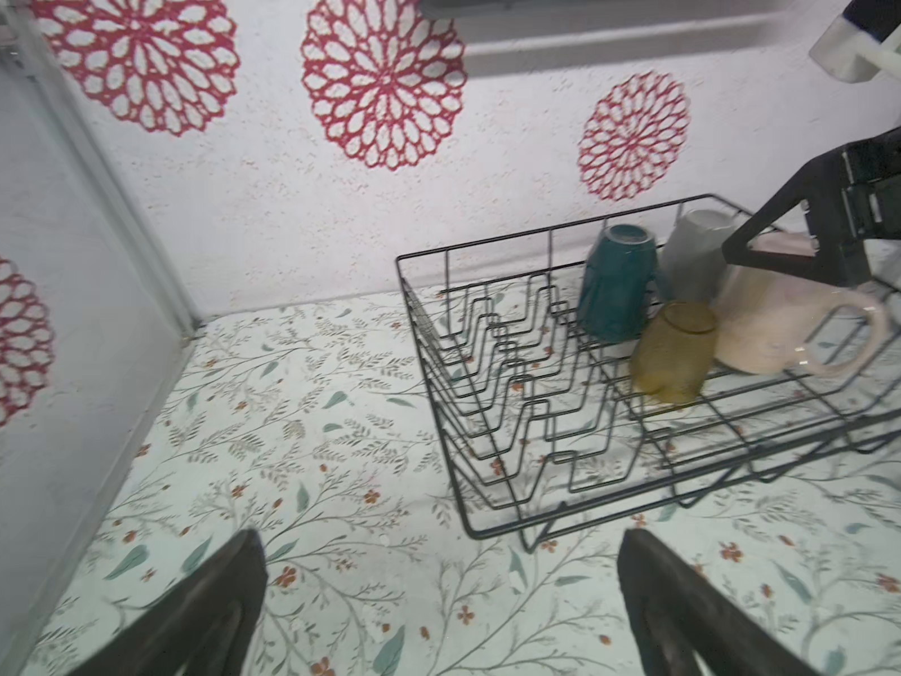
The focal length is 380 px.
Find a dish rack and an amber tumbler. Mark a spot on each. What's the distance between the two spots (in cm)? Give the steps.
Dish rack: pixel (566, 454), depth ≈ 37.2 cm
Amber tumbler: pixel (676, 348), depth ≈ 36.3 cm
Gap across the image ≈ 14.2 cm
Depth gap = 37.2 − 36.3 = 0.9 cm
Total distance = √(gap across the image² + depth gap²) = √(14.2² + 0.9²) = 14.2 cm
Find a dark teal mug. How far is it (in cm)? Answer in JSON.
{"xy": [623, 259], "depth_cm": 40.3}
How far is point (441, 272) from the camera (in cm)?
61.2
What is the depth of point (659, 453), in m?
0.365
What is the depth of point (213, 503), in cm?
36.4
